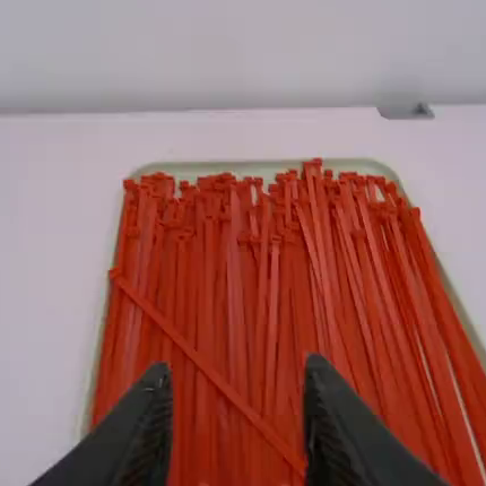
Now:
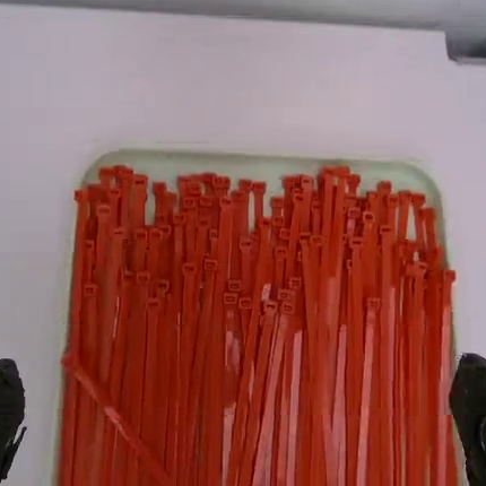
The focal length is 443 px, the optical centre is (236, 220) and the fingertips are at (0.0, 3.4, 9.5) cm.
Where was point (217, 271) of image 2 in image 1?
[231, 222]
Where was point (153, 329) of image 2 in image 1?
[182, 253]
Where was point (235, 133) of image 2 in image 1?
[237, 157]
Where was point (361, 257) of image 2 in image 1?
[342, 208]
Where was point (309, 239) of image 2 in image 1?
[300, 201]
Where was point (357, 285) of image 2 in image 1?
[343, 223]
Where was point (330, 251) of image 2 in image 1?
[318, 207]
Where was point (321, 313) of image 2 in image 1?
[317, 241]
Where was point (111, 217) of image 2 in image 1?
[149, 190]
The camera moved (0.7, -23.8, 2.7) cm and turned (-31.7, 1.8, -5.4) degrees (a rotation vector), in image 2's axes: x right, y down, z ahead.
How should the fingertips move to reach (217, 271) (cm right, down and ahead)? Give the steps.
Same point in image 1: (231, 222)
Lens distortion: small
Corrected for the turn = (231, 222) rotated by (31.7, -1.8, 5.4) degrees = (228, -52)
Parallax in y = -52 - 271 = -323 px
Pixels from centre = -52 - 220 = -272 px
Depth = (focal length * move down - pixels from centre * move ahead) / parallax = (443 * (-23.8) - (-272) * 2.7) / (-323) = (-10543.4 - (-734.4)) / (-323) = -9809 / (-323) = 30.4 cm
Right of the camera = (x - centre x) * depth / focal length = (217 - 236) * 30.4 / 443 = -1.3 cm
Down from the camera = (y - centre y) * depth / focal length = (271 - 220) * 30.4 / 443 = 3.5 cm
Offset = (right, down, depth) - fingertips = (-1.3, 3.5, 30.4) - (0.0, 3.4, 9.5) = (-1.3, 0.1, 20.9) cm
Between the fingers? no
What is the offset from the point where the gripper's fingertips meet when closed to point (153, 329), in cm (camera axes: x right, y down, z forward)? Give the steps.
Same point in image 1: (182, 253)
Lens distortion: small
Corrected for the turn = (182, 253) rotated by (31.7, -1.8, 5.4) degrees = (169, -17)
Parallax in y = -17 - 329 = -346 px
Pixels from centre = -17 - 220 = -237 px
Depth = (focal length * move down - pixels from centre * move ahead) / parallax = (443 * (-23.8) - (-237) * 2.7) / (-346) = (-10543.4 - (-639.9)) / (-346) = -9903.5 / (-346) = 28.6 cm
Right of the camera = (x - centre x) * depth / focal length = (153 - 236) * 28.6 / 443 = -5.4 cm
Down from the camera = (y - centre y) * depth / focal length = (329 - 220) * 28.6 / 443 = 7.0 cm
Offset = (right, down, depth) - fingertips = (-5.4, 7.0, 28.6) - (0.0, 3.4, 9.5) = (-5.4, 3.6, 19.1) cm
Between the fingers? no
